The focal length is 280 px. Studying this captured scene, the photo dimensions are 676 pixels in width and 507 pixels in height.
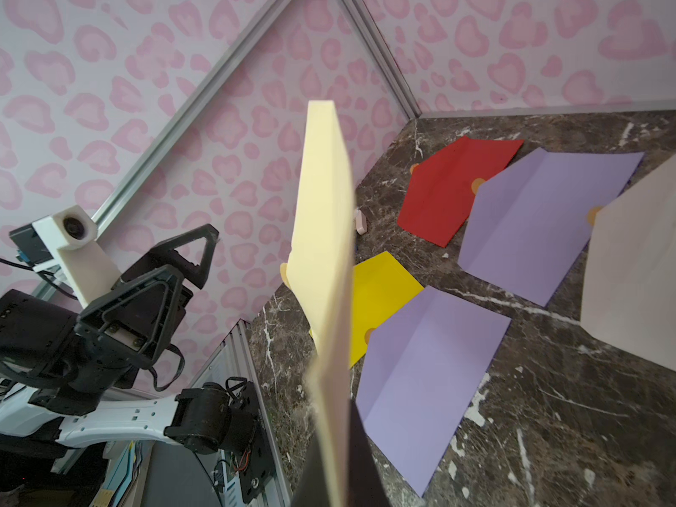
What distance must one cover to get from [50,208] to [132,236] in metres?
0.138

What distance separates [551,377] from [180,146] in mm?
727

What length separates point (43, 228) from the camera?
0.762 feet

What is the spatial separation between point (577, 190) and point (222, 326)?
812 millimetres

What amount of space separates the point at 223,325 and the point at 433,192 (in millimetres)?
634

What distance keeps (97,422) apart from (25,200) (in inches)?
16.19

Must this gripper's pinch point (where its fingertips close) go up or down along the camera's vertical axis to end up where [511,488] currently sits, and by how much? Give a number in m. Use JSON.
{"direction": "down", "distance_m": 0.162}

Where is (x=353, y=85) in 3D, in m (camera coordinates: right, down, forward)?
(0.039, -0.398, 0.722)

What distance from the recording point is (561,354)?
0.304 m

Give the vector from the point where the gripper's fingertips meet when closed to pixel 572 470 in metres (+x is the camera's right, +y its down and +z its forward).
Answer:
(0.212, 0.131, 0.161)

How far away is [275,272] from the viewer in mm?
805

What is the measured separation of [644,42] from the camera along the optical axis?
0.360 meters

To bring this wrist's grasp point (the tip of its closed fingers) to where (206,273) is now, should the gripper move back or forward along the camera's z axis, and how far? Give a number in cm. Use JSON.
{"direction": "forward", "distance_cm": 22.6}

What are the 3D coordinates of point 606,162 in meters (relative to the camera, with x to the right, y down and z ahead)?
(0.357, -0.113, 0.378)

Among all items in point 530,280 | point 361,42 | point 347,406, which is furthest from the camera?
point 361,42

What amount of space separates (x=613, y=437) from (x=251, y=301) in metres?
0.741

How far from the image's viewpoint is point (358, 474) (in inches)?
2.51

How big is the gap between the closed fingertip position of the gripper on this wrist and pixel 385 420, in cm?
34.4

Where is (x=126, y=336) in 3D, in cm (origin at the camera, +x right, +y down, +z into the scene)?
(-17.3, 6.4, 23.1)

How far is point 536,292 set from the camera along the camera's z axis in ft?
1.152

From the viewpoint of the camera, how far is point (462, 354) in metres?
0.370

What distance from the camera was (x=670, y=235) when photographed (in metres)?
0.296

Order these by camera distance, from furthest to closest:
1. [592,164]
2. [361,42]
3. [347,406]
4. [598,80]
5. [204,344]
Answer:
1. [204,344]
2. [361,42]
3. [598,80]
4. [592,164]
5. [347,406]

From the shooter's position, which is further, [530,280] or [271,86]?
[271,86]

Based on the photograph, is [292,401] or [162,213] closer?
[292,401]

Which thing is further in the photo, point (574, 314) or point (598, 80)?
point (598, 80)

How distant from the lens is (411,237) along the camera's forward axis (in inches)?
21.33
